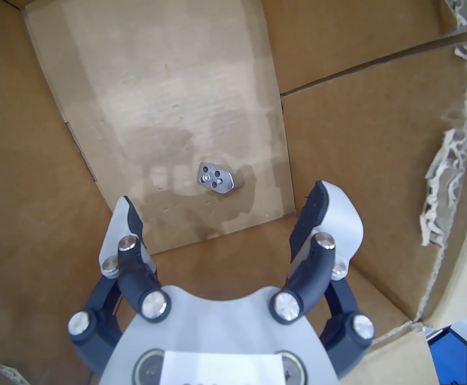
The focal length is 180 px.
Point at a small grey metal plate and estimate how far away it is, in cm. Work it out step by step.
Location: (215, 178)
Endpoints: (198, 170), (235, 186)
Size in pixels = √((235 - 198)² + (186 - 170)²) = 40 px
Physical size ≈ 4.4 cm
Distance from the camera = focal length × physical size / size in pixels = 180 × 4.4 / 40 = 19.8 cm
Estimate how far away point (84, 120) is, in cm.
16.7
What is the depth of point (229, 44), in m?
0.161
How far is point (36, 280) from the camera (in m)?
0.101
